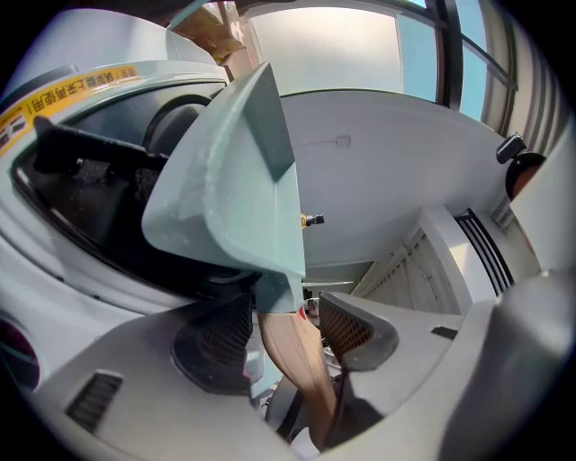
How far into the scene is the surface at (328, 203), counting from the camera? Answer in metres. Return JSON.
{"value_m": 1.3}

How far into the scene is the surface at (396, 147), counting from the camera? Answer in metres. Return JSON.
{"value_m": 0.8}

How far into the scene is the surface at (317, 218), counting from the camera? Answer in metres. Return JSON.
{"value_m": 0.4}

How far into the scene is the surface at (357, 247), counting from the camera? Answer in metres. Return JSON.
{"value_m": 1.9}

